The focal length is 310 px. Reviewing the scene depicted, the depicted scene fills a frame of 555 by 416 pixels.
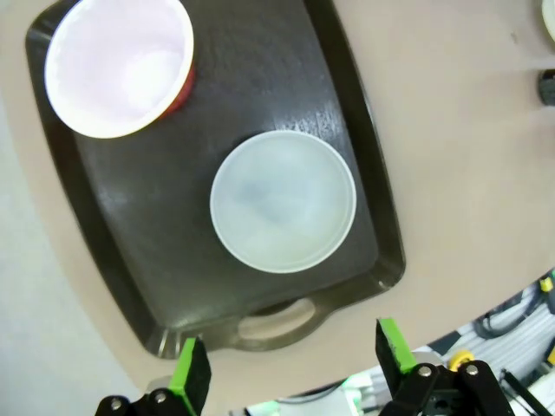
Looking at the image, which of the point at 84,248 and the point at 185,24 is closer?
the point at 185,24

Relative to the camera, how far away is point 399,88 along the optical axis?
0.903 ft

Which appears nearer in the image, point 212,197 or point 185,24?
point 185,24

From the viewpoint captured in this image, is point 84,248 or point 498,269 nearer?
point 84,248

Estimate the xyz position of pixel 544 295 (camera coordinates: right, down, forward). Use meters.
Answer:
(0.648, 0.200, 0.546)

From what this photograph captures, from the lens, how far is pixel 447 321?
35.3 cm

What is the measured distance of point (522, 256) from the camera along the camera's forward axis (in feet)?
1.133

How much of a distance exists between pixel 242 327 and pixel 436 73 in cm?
33.5

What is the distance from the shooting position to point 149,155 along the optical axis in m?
0.268

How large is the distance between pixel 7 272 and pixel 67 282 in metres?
0.099

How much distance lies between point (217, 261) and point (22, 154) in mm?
243

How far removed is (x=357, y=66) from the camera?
0.876 ft

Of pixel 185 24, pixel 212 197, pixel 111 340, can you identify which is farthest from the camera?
pixel 111 340

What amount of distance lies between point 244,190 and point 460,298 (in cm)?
30.2

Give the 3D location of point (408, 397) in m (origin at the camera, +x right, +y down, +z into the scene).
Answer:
(0.041, 0.058, 0.081)

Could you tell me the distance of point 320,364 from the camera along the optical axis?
345 mm

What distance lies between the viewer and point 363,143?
0.271 metres

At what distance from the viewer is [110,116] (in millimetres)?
181

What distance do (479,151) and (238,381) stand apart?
0.390 meters

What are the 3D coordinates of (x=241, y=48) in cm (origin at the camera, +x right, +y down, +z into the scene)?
(-3.2, -14.6, 25.3)

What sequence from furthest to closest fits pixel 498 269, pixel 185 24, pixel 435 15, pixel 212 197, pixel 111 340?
1. pixel 498 269
2. pixel 111 340
3. pixel 435 15
4. pixel 212 197
5. pixel 185 24

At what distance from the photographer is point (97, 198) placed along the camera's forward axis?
0.272 meters
